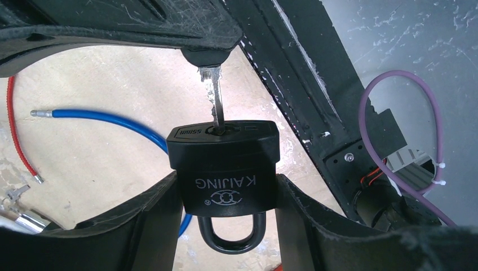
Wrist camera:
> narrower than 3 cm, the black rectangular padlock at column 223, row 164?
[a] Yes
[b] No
[b]
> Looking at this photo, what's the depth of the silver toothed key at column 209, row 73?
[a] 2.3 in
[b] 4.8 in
[b]
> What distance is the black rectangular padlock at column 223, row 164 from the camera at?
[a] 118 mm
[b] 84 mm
[a]
